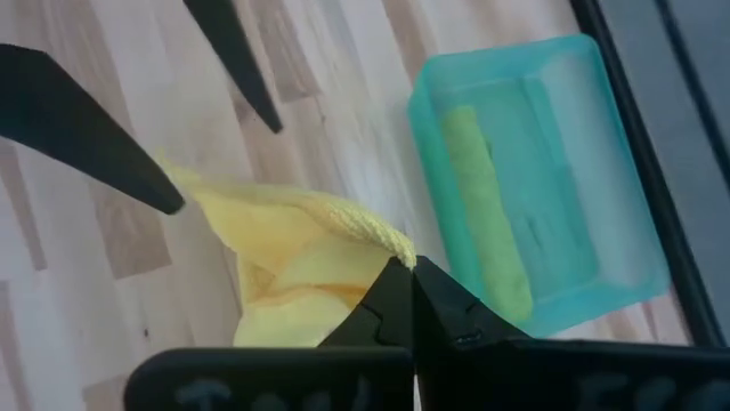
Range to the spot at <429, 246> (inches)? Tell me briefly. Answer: 14.4in or so.
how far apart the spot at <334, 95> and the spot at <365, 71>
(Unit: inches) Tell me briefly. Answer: About 1.7in apart.
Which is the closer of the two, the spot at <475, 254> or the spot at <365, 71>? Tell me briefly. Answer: The spot at <475, 254> is the nearer one.
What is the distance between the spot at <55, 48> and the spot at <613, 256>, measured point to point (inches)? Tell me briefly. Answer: They're about 22.8in apart.
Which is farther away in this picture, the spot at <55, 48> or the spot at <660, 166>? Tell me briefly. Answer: The spot at <660, 166>, it's more distant.
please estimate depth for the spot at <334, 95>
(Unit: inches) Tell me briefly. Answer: About 14.4in from the camera.
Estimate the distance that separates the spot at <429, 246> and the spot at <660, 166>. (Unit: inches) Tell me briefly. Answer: Best guess: 11.8in.
